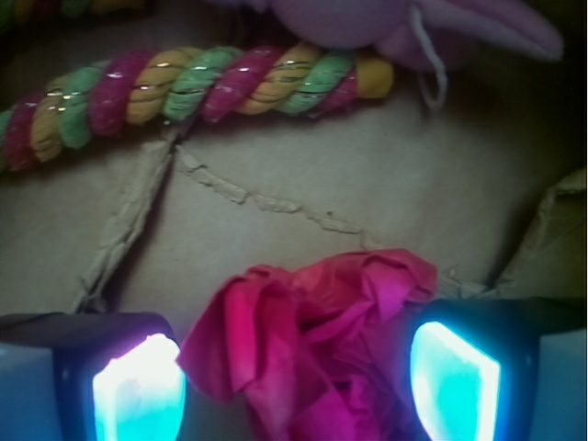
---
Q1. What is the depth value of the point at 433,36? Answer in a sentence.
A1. The point at 433,36 sits about 61 millimetres away.

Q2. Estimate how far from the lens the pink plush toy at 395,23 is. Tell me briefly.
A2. Somewhere near 62 millimetres.

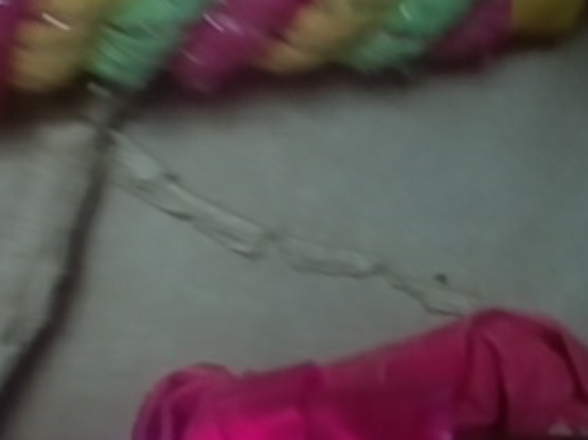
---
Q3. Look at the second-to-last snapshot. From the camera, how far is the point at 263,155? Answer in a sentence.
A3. It's about 91 millimetres away.

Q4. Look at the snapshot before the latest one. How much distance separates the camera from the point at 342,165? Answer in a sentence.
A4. The point at 342,165 sits about 91 millimetres away.

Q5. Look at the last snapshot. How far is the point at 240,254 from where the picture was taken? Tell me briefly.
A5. Looks like 98 millimetres.

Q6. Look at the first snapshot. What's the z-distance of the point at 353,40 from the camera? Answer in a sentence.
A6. The camera is 67 millimetres from the point at 353,40.

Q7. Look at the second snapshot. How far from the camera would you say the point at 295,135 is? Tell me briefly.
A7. Estimated at 98 millimetres.

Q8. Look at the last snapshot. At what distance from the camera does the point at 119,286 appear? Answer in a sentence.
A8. The depth is 98 millimetres.

